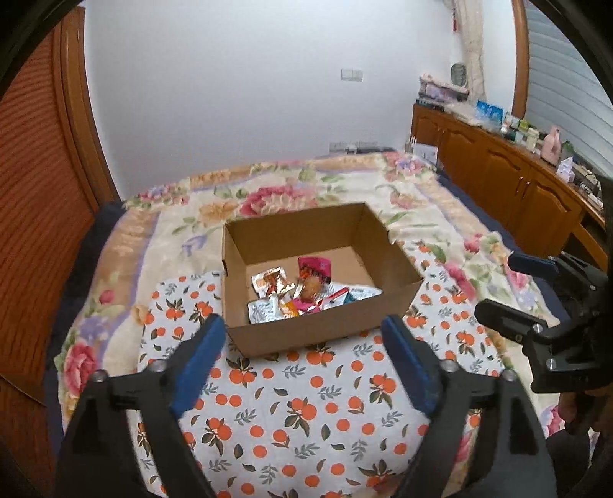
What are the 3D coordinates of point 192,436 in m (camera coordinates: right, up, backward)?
(-0.179, -0.288, -0.258)

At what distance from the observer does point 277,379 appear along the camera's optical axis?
0.346 m

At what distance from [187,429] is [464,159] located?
1.865 meters

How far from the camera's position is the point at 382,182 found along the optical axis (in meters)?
0.888

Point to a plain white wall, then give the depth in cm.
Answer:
[237,95], 130.4 cm

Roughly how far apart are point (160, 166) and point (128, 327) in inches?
61.18

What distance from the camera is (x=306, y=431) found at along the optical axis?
0.280 metres

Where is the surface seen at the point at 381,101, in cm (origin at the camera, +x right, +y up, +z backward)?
(61.1, 122.5, -152.2)

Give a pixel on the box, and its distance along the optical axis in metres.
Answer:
(325,333), 0.364 metres

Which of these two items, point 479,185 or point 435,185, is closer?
point 435,185

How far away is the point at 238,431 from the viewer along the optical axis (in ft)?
0.901

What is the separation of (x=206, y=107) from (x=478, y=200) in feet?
6.398

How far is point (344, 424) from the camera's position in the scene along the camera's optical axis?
287 millimetres

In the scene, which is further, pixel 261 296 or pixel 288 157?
pixel 288 157

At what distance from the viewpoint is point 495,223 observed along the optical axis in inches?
27.41

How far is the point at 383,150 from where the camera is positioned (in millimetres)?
1773

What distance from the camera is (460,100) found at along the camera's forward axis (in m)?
1.269

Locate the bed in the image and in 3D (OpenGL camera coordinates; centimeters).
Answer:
[345, 191], at (14.7, 22.8, -82.8)

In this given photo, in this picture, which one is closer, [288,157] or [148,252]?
[148,252]

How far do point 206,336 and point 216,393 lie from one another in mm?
305
